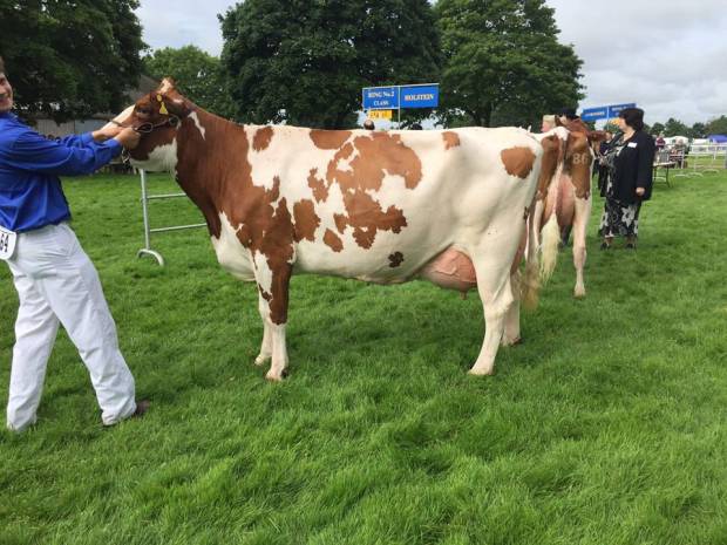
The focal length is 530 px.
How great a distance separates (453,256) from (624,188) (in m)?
5.81

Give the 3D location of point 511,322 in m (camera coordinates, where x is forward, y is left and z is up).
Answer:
(4.88, -1.37, -0.47)

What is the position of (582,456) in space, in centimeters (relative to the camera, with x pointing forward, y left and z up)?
(305, -126, -106)

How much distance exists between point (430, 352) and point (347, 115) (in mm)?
28656

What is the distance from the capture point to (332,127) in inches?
1167

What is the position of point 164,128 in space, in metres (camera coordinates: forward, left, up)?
(3.97, 1.49, 1.08)

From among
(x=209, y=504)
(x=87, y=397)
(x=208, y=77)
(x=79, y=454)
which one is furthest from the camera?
(x=208, y=77)

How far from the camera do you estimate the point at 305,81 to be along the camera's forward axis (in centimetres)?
2744

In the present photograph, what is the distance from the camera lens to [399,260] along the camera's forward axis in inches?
161

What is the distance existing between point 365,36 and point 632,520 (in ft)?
97.6

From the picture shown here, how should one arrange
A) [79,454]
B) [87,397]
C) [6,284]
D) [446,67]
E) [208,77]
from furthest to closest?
[208,77]
[446,67]
[6,284]
[87,397]
[79,454]

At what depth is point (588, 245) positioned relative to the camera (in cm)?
934

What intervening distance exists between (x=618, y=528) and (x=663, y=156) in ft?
71.2

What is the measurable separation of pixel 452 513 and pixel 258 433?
1346mm

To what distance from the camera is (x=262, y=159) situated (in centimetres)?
411

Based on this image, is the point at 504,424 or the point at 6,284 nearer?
the point at 504,424

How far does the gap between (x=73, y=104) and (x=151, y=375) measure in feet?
94.2

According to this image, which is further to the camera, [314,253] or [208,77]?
[208,77]

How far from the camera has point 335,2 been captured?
2777 centimetres

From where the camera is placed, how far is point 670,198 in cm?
1538

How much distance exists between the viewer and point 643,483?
2816mm

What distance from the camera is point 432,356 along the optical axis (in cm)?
456
